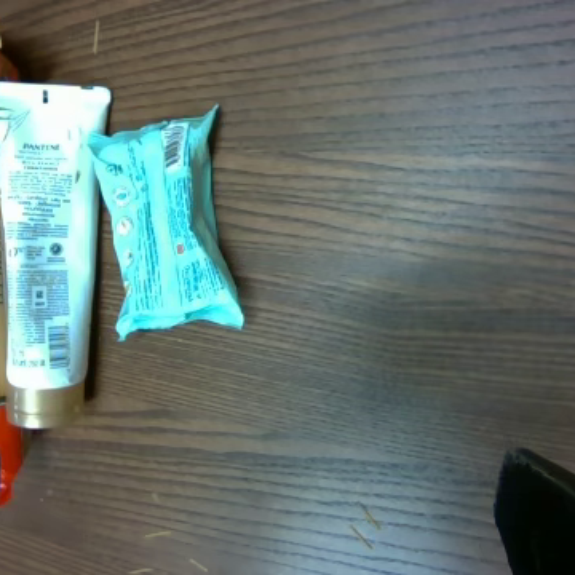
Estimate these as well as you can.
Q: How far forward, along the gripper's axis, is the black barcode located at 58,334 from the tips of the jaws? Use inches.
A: Approx. 8.0 inches.
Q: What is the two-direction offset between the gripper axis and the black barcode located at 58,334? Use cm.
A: The gripper should go 11.5 centimeters left and 8.9 centimeters down.
